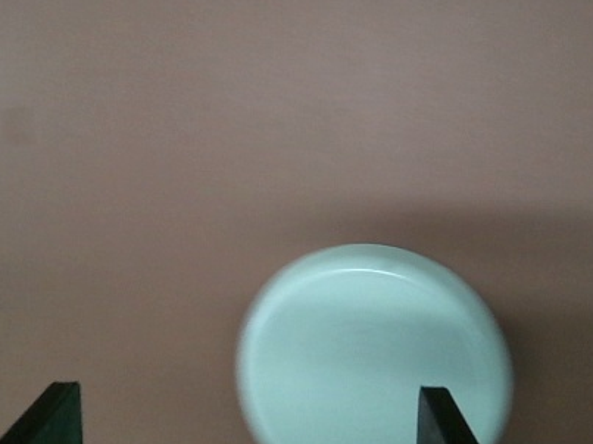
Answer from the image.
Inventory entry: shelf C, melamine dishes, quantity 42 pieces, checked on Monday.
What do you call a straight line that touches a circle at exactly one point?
It is called a tangent.
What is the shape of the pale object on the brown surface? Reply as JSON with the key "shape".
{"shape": "round"}
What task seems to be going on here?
Reaching toward a dish-like object
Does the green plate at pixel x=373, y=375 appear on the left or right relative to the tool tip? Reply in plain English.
With respect to the fingers, the green plate at pixel x=373, y=375 is located on the right.
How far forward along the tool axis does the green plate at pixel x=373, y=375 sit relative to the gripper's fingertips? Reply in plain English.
The forward distance from the fingertips along the approach axis to the green plate at pixel x=373, y=375 is 204 millimetres.
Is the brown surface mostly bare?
Yes, most of the brown surface has nothing on it.
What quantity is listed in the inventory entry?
42 pieces
